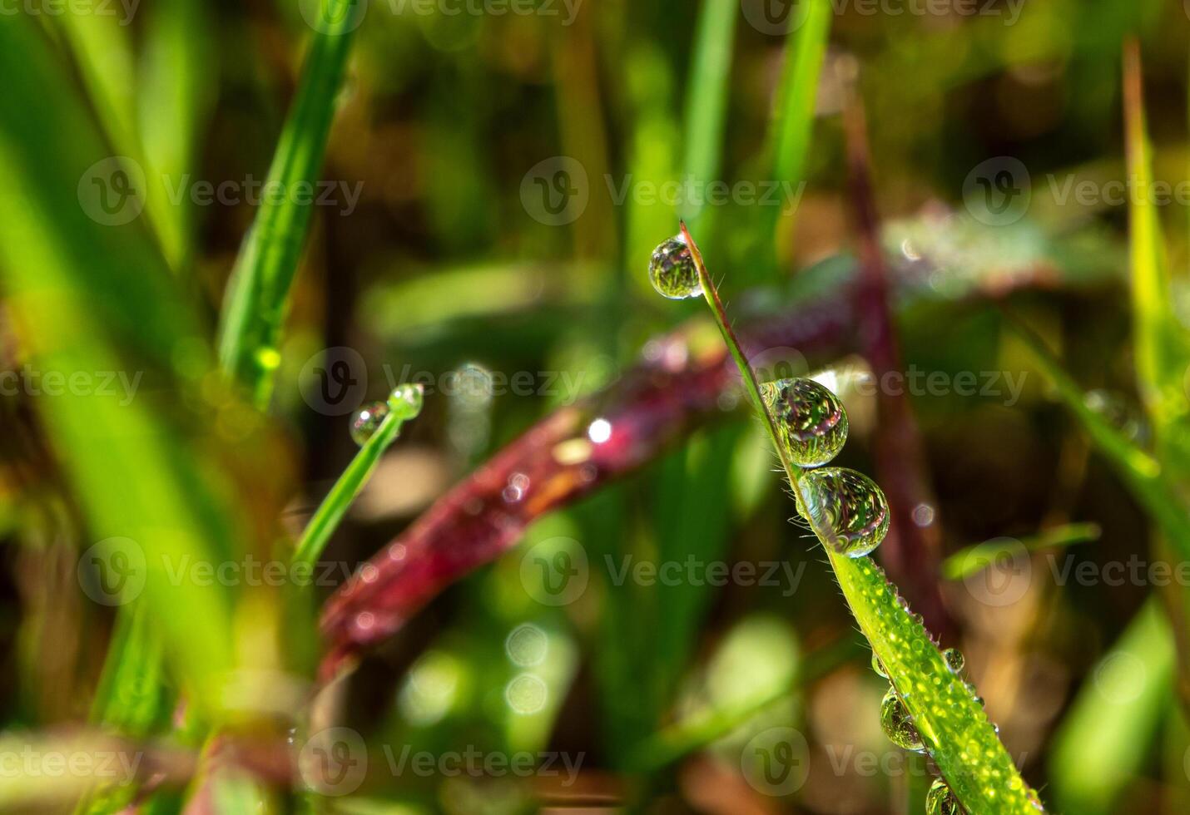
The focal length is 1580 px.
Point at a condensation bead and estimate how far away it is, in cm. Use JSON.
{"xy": [847, 510], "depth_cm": 5.0}
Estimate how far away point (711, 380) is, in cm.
6.2
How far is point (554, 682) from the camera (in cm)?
7.2
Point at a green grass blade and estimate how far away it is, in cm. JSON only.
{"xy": [901, 639], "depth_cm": 5.0}
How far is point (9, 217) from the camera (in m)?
0.04
